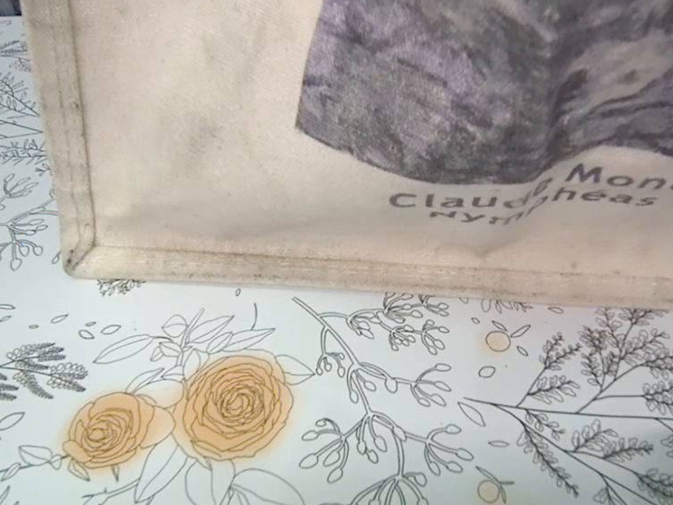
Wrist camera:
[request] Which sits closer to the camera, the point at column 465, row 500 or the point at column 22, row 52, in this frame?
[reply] point at column 465, row 500
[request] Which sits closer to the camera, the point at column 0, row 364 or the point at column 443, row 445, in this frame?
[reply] point at column 443, row 445
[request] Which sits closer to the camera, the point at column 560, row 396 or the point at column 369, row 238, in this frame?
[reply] point at column 560, row 396
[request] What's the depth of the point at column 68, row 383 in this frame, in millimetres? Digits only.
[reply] 223
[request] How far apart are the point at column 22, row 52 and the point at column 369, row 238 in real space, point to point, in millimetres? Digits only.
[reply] 264
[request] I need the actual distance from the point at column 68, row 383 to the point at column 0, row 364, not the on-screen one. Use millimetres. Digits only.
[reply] 29
